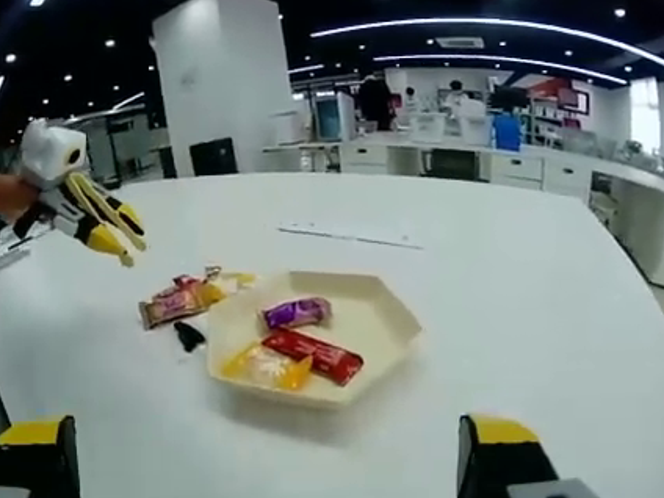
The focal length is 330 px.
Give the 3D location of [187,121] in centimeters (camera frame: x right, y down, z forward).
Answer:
(-145.5, -137.9, 304.1)

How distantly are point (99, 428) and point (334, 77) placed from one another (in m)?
6.471

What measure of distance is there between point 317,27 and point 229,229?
5.350 metres

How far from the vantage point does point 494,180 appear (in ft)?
6.870

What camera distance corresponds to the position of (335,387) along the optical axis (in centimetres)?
26.4

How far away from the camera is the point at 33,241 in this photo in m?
0.846

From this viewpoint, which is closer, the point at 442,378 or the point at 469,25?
the point at 442,378

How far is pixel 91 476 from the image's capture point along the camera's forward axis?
0.521 feet

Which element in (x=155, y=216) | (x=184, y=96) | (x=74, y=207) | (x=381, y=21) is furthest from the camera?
(x=381, y=21)

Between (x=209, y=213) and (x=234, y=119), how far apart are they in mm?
2324

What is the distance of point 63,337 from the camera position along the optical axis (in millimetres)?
332

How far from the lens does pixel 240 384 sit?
0.239m

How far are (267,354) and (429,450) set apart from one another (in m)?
0.166

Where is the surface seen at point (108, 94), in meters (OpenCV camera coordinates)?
(-3.897, -2.989, 4.558)

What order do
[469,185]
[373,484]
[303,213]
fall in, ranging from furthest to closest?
[469,185], [303,213], [373,484]

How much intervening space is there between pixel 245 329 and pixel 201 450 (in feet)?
0.510

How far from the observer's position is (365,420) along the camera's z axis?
0.235m

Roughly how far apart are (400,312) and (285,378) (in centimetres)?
13.6

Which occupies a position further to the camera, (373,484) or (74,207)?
(74,207)

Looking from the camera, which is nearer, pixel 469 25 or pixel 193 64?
pixel 193 64

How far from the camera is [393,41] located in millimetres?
5507

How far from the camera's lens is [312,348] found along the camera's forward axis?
0.293 m

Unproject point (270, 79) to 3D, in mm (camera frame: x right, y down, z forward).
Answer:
(-585, -1842, 3177)
